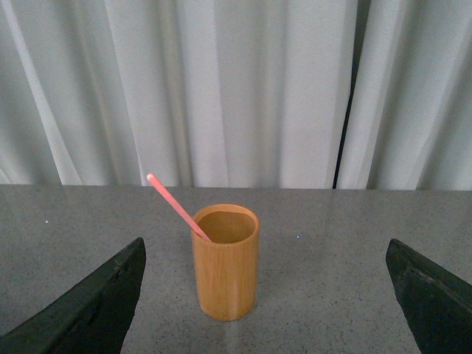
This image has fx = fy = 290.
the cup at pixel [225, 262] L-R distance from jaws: left 2.1 cm
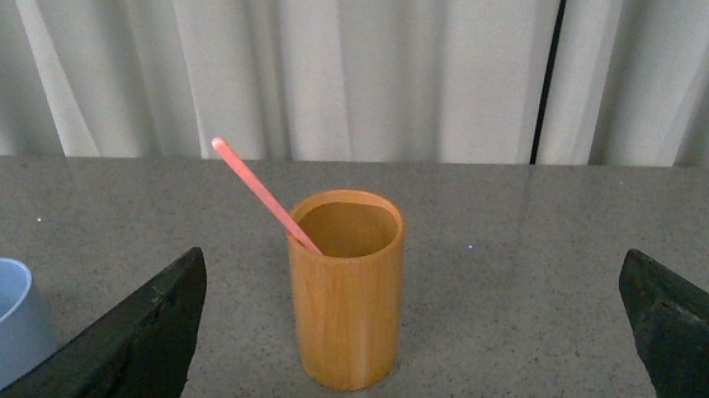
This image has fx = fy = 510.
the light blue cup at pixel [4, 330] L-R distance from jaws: left 22.7 cm
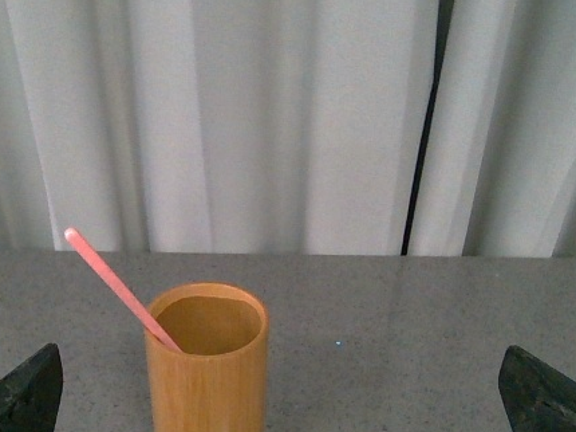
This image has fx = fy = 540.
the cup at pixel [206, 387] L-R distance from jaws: left 2.1 cm
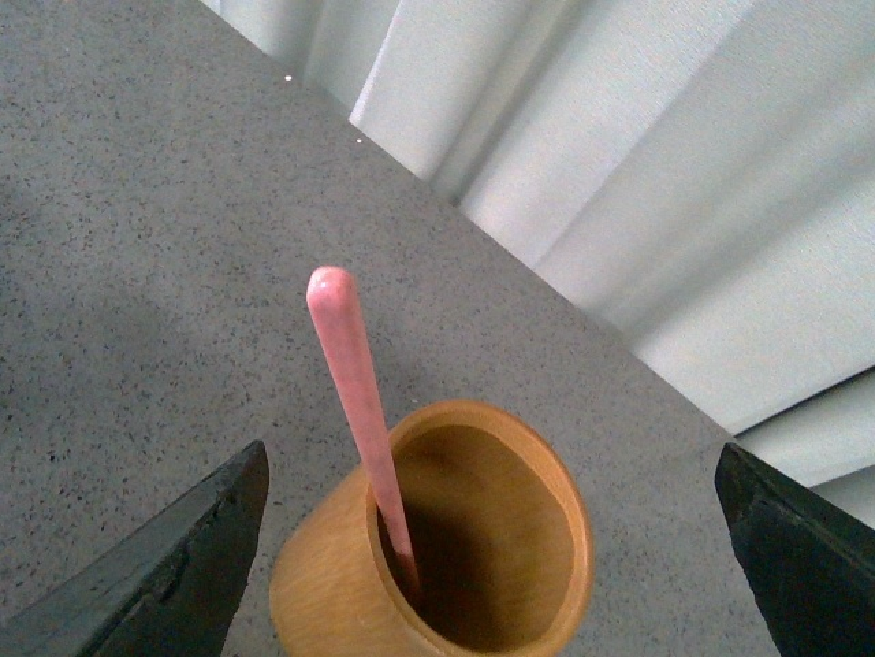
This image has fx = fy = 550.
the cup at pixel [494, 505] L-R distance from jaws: right 1.3 cm
